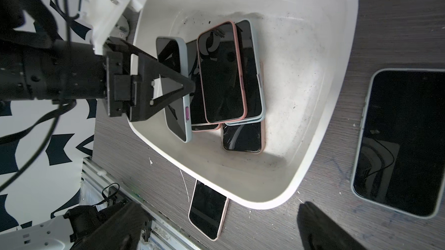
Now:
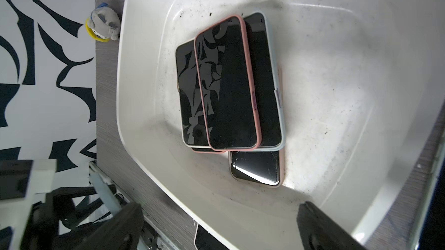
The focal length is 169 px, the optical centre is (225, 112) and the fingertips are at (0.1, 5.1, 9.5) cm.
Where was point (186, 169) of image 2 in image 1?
[186, 146]
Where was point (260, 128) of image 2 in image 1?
[246, 104]
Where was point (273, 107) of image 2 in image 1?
[256, 87]
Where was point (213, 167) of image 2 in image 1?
[207, 144]
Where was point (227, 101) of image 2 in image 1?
[221, 85]
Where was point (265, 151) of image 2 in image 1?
[249, 123]
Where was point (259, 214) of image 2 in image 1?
[246, 174]
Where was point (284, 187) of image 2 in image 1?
[264, 153]
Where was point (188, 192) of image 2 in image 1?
[188, 159]
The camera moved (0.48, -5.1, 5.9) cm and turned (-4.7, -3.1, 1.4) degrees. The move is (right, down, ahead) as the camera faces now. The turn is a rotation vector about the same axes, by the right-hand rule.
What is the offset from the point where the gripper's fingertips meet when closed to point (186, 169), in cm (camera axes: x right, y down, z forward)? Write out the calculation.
Same point in image 1: (186, 146)
Lens distortion: small
Without the rotation = (186, 146) rotated by (4.7, 3.1, -1.4) degrees = (197, 132)
Parallax in y = 132 - 169 = -37 px
Pixels from centre = 132 - 112 = 20 px
Depth = (focal length * move down - pixels from centre * move ahead) / parallax = (169 * (-5.1) - 20 * 5.9) / (-37) = (-861.9 - 118) / (-37) = -979.9 / (-37) = 26.5 cm
Right of the camera: about -6.1 cm
Down from the camera: about 8.4 cm
From the fingertips = (right, down, depth) - fingertips = (-6.1, 8.4, 26.5) - (0.1, 5.1, 9.5) = (-6.2, 3.3, 17.0) cm
If I closed now, would that point be between the fingertips? no
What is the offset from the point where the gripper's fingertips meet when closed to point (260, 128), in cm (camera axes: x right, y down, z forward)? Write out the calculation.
Same point in image 1: (246, 104)
Lens distortion: small
Without the rotation = (246, 104) rotated by (4.7, 3.1, -1.4) degrees = (255, 89)
Parallax in y = 89 - 128 = -39 px
Pixels from centre = 89 - 112 = -23 px
Depth = (focal length * move down - pixels from centre * move ahead) / parallax = (169 * (-5.1) - (-23) * 5.9) / (-39) = (-861.9 - (-135.7)) / (-39) = -726.2 / (-39) = 18.6 cm
Right of the camera = (x - centre x) * depth / focal length = (260 - 225) * 18.6 / 169 = 3.9 cm
Down from the camera = (y - centre y) * depth / focal length = (128 - 112) * 18.6 / 169 = 1.8 cm
From the fingertips = (right, down, depth) - fingertips = (3.9, 1.8, 18.6) - (0.1, 5.1, 9.5) = (3.8, -3.3, 9.1) cm
If I closed now, would that point be between the fingertips? no
